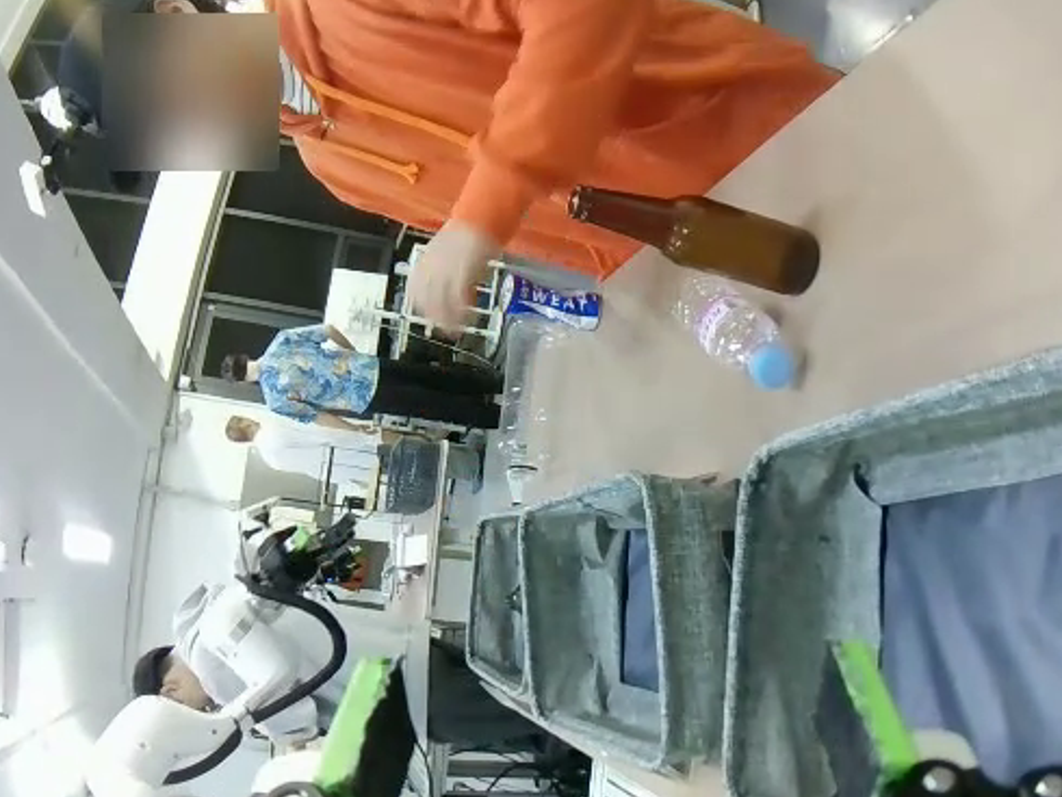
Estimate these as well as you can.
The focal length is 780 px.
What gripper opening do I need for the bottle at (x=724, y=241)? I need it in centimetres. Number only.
5.2
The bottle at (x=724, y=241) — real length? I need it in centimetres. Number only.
19.3
